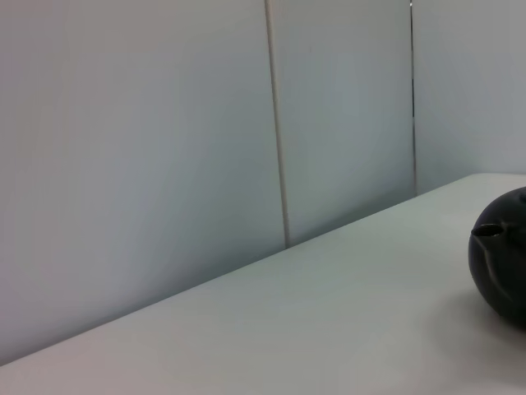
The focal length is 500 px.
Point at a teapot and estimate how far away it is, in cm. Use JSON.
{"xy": [503, 262], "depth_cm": 27.6}
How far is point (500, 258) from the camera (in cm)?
27.4
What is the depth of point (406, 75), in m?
0.803
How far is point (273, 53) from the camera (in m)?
0.537
